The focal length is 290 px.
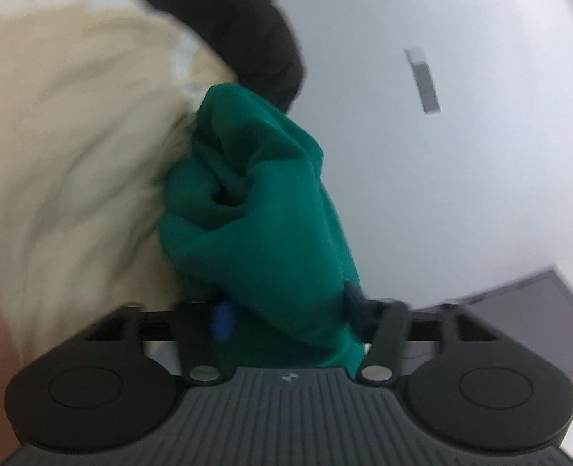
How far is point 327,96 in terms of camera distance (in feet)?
4.218

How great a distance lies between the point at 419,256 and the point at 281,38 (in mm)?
1538

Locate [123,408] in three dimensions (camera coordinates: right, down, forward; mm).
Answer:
(-34, 37, 46)

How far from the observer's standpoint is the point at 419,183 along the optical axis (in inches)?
55.15

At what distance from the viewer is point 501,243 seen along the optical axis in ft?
4.721

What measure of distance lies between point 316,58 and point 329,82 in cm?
13.6

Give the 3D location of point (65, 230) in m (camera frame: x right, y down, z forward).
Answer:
(-0.109, 0.000, 0.113)

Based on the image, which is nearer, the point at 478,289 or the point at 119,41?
the point at 119,41

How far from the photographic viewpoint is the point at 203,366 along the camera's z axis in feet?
0.213

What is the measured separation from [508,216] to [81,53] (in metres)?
1.899

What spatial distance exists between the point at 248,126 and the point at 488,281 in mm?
2004

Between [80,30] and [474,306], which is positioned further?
[474,306]

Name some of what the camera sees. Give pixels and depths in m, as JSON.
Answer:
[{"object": "green garment", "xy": [261, 216], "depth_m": 0.116}, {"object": "black cloth", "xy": [261, 40], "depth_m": 0.310}]

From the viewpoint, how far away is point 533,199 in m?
1.271

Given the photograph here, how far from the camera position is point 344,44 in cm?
114.9

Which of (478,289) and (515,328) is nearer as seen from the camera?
(515,328)

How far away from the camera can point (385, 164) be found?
4.571ft

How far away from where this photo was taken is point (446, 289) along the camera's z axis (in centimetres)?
166.3
